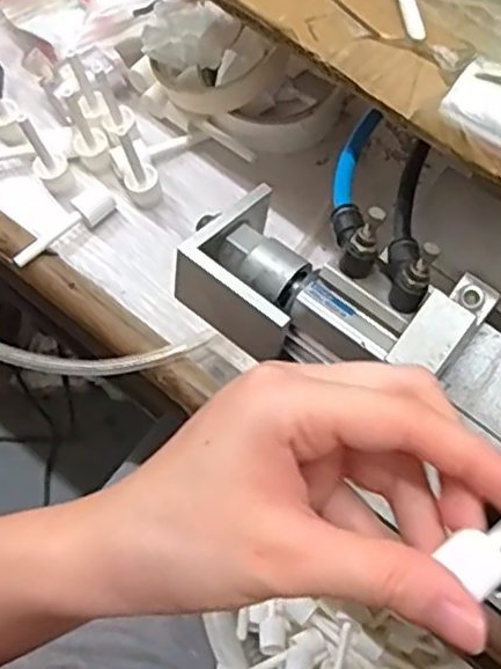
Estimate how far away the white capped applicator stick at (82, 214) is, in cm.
42.3
